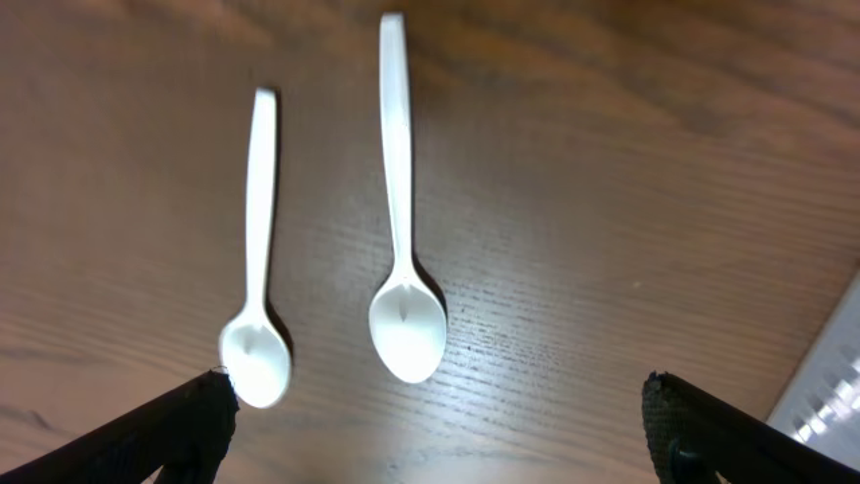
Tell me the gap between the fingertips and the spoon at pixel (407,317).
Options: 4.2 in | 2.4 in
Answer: 4.2 in
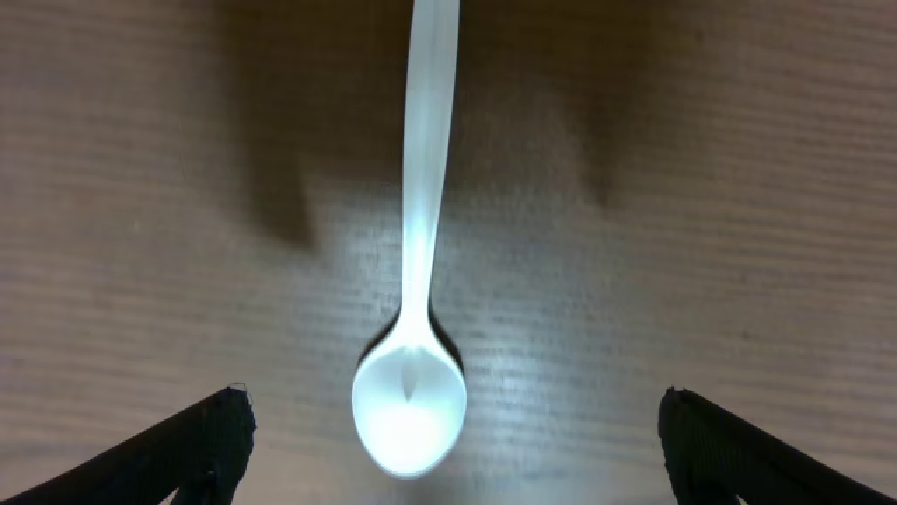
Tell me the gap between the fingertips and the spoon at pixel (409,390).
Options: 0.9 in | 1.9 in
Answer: 1.9 in
